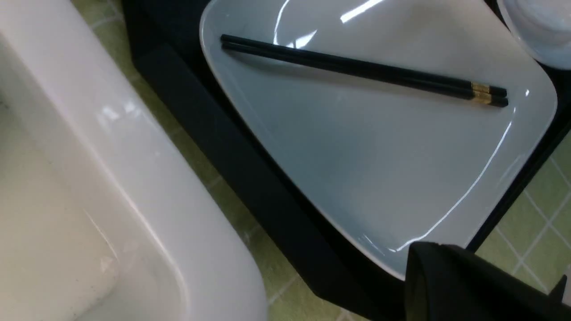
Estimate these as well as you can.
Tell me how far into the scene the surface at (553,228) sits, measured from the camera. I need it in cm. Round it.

Close to 34 centimeters.

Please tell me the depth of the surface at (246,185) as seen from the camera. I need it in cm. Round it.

About 24 centimeters.

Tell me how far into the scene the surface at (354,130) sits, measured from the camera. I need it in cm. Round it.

It's about 29 centimeters away.

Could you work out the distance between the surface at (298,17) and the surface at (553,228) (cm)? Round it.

Looks like 27 centimeters.

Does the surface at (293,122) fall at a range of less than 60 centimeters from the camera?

Yes

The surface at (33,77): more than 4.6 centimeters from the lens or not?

Yes

